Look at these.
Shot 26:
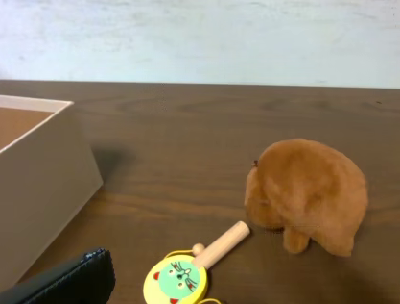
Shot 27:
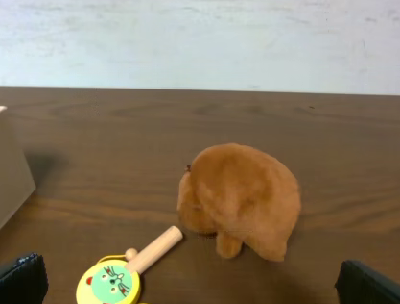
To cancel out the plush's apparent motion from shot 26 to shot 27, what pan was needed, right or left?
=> left
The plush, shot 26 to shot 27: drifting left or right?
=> left
